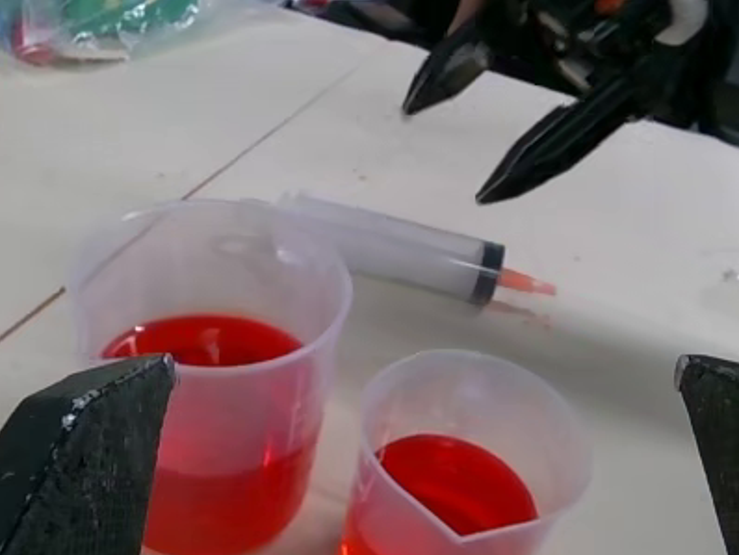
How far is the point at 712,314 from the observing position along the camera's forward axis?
1.536ft

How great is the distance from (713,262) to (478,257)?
214 millimetres

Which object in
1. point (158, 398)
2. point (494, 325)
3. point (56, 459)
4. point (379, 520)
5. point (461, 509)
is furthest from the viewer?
point (494, 325)

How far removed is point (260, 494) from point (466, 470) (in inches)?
2.96

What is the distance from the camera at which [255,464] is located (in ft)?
0.794

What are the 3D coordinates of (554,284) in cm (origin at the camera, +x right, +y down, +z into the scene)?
(11.5, 0.5, 45.9)

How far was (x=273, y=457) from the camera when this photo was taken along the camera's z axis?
9.64 inches

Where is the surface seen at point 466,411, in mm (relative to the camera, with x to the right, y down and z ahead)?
(36, 50, 273)

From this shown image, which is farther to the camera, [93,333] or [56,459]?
[93,333]

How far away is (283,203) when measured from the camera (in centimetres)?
47.2

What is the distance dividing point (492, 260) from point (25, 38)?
1.274 feet

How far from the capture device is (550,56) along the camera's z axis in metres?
0.327

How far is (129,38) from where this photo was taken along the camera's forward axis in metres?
0.611

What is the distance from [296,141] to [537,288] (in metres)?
0.213

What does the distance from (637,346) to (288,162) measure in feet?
0.860

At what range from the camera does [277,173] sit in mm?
507

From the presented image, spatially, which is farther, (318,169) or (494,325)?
(318,169)

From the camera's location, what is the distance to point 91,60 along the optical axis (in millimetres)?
590

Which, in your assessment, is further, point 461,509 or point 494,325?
point 494,325

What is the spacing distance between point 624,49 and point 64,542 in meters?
0.298

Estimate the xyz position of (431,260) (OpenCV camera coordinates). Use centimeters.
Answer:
(3.5, -0.9, 41.6)

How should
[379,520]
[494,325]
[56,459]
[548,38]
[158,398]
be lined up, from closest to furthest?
1. [56,459]
2. [158,398]
3. [379,520]
4. [548,38]
5. [494,325]

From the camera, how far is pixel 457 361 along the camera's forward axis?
0.856 feet
